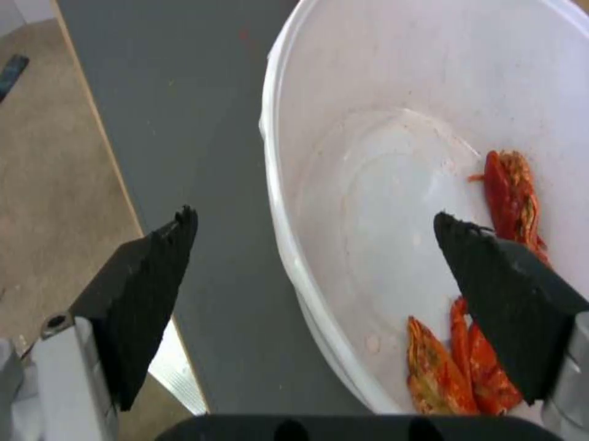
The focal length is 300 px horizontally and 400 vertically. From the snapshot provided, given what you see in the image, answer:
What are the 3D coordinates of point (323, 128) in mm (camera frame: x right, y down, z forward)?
(22, -54, 236)

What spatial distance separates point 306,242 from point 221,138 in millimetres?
90

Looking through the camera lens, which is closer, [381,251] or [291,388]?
[291,388]

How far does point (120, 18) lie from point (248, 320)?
224 mm

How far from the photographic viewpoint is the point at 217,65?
252 mm

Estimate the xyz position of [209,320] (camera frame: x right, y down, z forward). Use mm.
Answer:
(-53, 47, 186)

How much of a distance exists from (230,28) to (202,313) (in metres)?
0.191

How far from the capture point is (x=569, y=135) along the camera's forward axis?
8.01 inches

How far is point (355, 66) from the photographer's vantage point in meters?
0.214

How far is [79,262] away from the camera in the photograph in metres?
0.862

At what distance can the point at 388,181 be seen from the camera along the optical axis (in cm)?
23.7

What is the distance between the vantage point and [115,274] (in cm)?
8.1

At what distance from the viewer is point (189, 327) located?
0.599 ft

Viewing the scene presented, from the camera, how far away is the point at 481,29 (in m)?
0.207

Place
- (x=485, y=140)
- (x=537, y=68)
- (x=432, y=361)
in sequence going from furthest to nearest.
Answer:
(x=485, y=140) > (x=537, y=68) > (x=432, y=361)

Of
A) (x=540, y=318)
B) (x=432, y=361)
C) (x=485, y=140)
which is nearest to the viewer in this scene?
(x=540, y=318)

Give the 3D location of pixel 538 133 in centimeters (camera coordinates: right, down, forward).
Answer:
(17.8, -4.8, 21.5)

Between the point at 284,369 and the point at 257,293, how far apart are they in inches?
1.55

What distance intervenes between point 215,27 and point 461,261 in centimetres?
24.8

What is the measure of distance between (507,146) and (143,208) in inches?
10.74

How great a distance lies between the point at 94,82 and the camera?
0.750 feet

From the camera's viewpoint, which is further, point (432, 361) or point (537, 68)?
point (537, 68)
